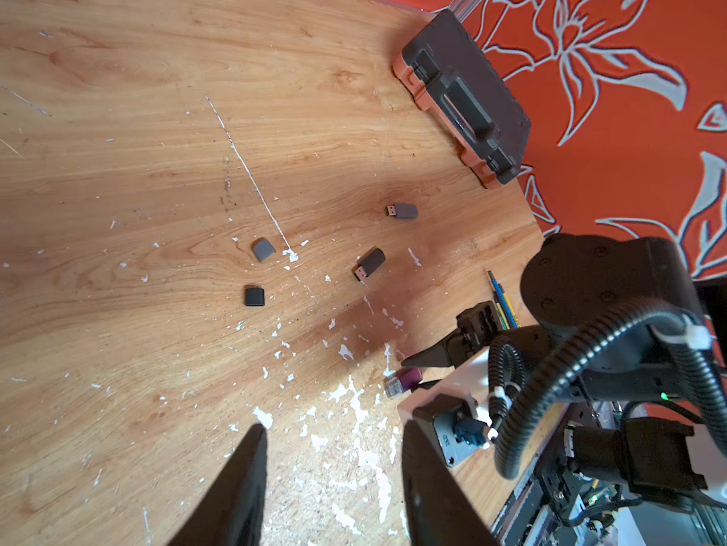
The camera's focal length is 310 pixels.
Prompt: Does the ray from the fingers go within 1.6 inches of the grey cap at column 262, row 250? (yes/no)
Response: No

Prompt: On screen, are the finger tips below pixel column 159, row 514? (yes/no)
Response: No.

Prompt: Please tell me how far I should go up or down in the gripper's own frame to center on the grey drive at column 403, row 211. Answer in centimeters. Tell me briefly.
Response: Move 4 centimeters down.

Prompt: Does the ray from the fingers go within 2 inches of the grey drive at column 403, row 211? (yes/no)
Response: No

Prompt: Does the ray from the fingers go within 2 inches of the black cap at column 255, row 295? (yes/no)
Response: No

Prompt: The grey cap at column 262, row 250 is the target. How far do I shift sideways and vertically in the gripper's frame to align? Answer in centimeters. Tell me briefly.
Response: Move 7 centimeters left and 3 centimeters down.

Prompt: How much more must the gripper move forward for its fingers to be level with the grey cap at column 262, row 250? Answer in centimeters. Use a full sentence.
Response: The approach-axis offset between the TCP and the grey cap at column 262, row 250 is 21 centimeters.

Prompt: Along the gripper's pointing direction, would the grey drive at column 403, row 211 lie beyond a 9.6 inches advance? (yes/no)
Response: Yes

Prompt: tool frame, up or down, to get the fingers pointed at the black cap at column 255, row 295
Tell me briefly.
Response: You'd move down.

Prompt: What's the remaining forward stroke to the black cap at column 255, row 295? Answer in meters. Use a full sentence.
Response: In the gripper's forward direction, the gap from the tips to the black cap at column 255, row 295 measures 0.17 meters.

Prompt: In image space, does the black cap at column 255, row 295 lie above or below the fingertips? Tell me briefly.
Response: The black cap at column 255, row 295 appears above the fingertips in the image.

